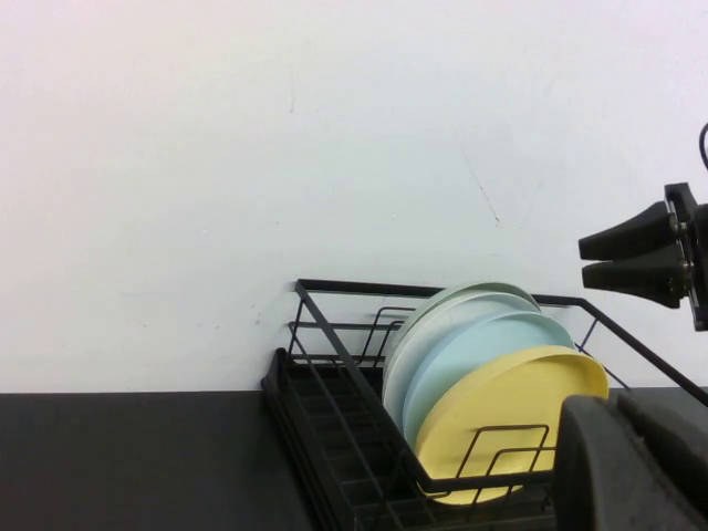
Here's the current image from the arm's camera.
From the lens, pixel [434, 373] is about 61 cm away.
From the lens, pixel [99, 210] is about 59 cm away.
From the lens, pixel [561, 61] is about 68 cm away.
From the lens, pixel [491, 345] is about 63 cm away.
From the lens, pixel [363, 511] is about 59 cm away.
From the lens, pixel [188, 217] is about 62 cm away.
